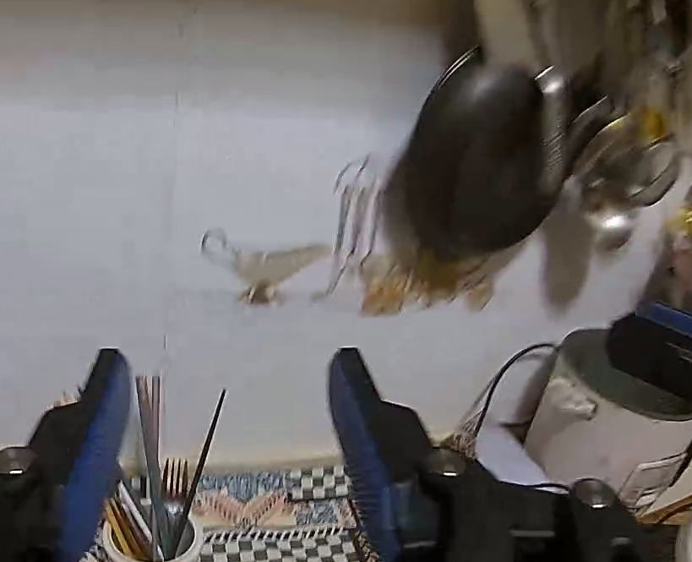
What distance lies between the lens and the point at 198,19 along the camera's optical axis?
0.407 m

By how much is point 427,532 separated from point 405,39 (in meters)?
0.502

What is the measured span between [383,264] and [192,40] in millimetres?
311

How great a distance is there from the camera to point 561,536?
75mm

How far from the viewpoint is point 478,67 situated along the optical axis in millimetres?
455

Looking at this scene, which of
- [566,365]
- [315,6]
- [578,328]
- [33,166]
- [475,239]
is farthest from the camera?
[578,328]

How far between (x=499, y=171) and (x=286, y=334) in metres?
0.286

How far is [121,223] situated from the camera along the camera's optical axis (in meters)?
0.455

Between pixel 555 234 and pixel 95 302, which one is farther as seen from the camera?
pixel 555 234

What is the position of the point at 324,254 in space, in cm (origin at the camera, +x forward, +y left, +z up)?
(54.8, 2.3, 2.8)

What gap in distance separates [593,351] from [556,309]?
8.6 centimetres

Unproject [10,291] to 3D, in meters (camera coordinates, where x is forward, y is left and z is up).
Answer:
(0.436, 0.328, -0.017)

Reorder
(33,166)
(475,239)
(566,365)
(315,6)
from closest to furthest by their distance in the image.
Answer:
1. (33,166)
2. (315,6)
3. (475,239)
4. (566,365)

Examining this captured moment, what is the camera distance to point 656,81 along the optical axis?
556 mm

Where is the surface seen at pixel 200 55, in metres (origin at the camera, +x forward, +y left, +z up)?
(0.421, 0.125, 0.203)

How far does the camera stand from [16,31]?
0.346 m

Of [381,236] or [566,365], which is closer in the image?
[381,236]

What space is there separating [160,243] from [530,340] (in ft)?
1.746

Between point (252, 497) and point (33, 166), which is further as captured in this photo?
point (252, 497)

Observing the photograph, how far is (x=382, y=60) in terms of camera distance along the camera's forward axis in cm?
48.7

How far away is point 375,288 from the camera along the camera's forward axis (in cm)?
59.0

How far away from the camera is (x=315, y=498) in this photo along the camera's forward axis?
0.624 meters

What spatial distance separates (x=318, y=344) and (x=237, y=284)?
125 millimetres
